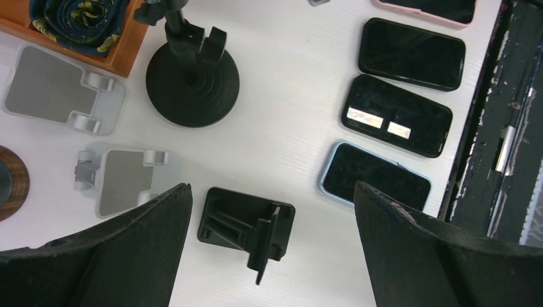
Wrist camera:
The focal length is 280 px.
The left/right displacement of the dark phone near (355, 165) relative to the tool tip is 10.7 centimeters right.
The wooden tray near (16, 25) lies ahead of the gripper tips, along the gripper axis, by 19.9 centimeters.
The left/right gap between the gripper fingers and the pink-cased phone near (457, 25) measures 26.1 centimeters right.
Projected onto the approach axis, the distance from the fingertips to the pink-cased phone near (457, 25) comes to 30.4 centimeters.
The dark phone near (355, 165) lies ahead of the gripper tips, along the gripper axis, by 13.8 centimeters.
